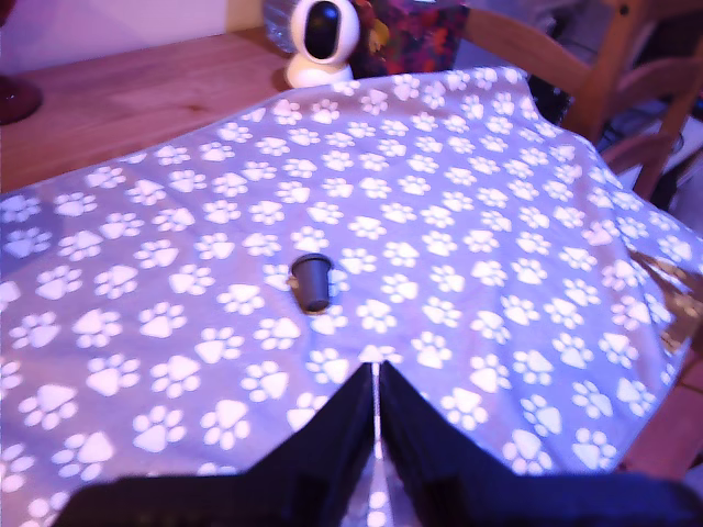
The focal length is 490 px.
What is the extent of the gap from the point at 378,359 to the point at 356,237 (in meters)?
0.133

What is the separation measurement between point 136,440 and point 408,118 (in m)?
0.473

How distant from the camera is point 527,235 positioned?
50.7 centimetres

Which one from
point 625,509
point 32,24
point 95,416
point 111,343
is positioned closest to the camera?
point 625,509

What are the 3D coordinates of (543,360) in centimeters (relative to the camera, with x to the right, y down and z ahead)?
(15.3, 7.6, 40.5)

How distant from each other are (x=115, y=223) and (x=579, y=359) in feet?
1.353

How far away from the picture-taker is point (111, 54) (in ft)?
2.053

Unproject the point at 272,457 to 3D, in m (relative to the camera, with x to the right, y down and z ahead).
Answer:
(-0.014, 0.032, 0.083)

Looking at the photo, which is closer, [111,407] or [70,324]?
[111,407]

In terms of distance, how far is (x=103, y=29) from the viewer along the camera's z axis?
606mm

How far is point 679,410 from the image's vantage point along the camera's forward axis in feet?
1.278

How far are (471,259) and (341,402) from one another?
0.388m

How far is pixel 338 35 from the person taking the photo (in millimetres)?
571

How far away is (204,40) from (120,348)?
0.496 meters

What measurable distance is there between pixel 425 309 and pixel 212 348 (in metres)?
0.176

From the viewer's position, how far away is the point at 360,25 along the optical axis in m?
0.611

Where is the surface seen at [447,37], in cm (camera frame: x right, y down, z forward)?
(11.2, -27.9, 60.4)

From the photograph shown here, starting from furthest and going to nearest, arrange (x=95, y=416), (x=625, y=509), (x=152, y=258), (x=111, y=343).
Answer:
1. (x=152, y=258)
2. (x=111, y=343)
3. (x=95, y=416)
4. (x=625, y=509)

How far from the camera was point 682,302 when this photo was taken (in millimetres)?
471

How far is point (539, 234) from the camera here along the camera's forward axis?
0.512m

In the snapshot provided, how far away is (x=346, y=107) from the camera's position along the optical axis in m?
0.598

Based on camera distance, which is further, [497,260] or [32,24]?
[32,24]

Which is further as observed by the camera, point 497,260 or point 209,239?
point 497,260
